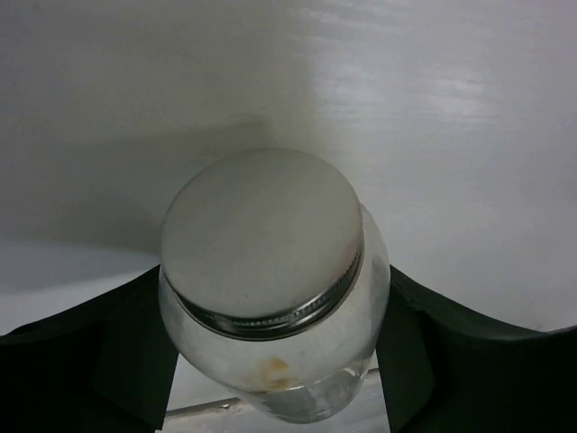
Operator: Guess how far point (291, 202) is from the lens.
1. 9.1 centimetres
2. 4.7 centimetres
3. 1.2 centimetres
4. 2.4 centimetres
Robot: 1.
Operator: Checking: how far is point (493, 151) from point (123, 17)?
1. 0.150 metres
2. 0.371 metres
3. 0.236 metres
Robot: 1.
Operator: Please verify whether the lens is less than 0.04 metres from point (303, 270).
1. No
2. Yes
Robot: 1.
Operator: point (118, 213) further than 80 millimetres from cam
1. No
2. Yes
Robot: 2.
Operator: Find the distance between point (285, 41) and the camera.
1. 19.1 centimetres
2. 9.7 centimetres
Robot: 2.
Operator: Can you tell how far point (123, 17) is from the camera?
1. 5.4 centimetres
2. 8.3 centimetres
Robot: 2.
